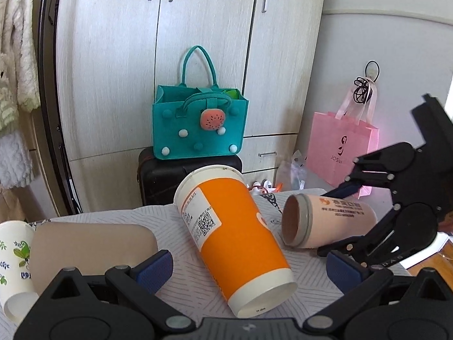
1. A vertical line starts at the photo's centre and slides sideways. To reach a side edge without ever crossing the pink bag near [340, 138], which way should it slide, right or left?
Left.
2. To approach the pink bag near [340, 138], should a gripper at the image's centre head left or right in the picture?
Right.
